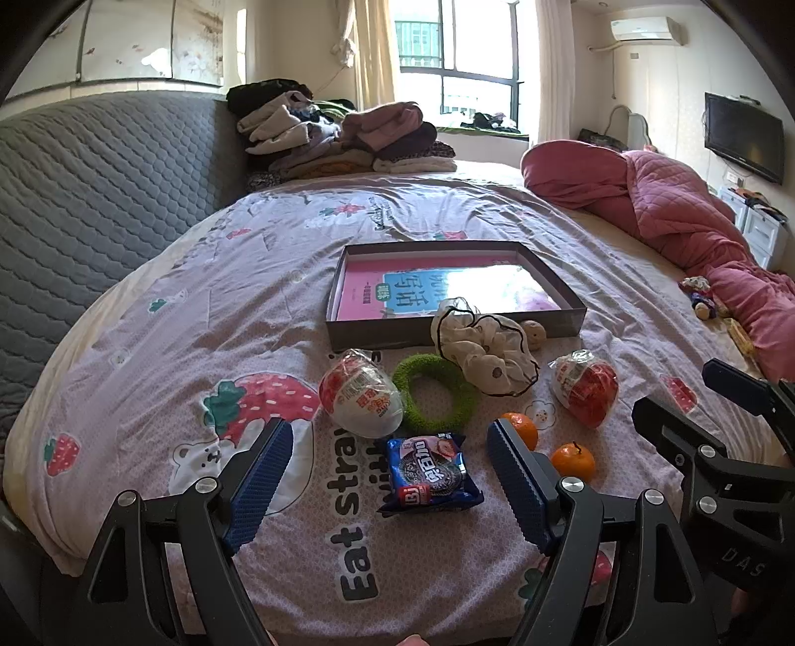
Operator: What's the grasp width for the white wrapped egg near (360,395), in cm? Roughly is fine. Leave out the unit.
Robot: 7
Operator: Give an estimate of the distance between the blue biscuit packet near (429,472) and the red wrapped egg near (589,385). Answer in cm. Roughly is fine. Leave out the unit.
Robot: 15
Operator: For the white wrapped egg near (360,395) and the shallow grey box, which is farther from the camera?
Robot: shallow grey box
